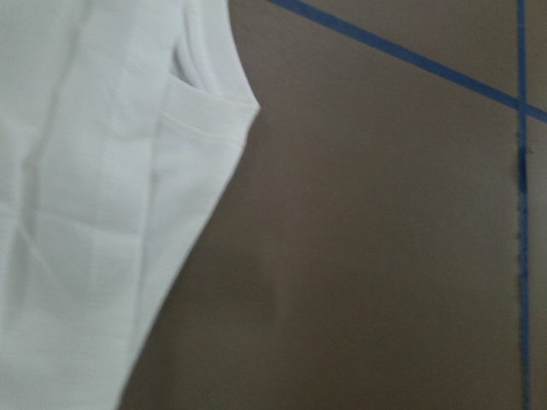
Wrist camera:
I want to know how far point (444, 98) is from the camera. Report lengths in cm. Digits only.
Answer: 29.9
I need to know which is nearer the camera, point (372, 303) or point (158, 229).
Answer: point (158, 229)
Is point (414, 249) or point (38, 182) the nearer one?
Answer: point (38, 182)
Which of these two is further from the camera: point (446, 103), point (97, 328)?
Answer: point (446, 103)
